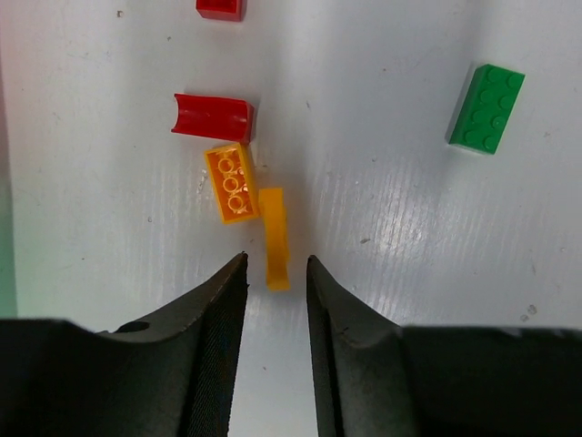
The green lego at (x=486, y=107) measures 1.8 centimetres across.
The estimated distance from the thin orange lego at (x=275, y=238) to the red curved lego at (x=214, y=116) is 5.5 centimetres.
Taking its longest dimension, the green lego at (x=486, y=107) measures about 3.2 centimetres.
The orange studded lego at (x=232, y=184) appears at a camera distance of 15.1 centimetres.
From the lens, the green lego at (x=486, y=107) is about 13.8 centimetres away.
